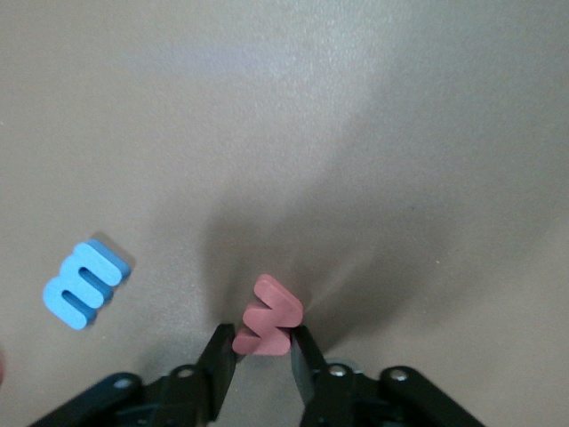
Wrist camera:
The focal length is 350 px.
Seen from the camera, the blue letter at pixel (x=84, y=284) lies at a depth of 149 mm.
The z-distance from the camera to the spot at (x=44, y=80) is 145 mm.
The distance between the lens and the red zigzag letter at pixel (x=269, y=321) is 145 mm.
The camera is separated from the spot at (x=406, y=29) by 133 mm.
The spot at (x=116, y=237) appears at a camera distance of 154 mm.
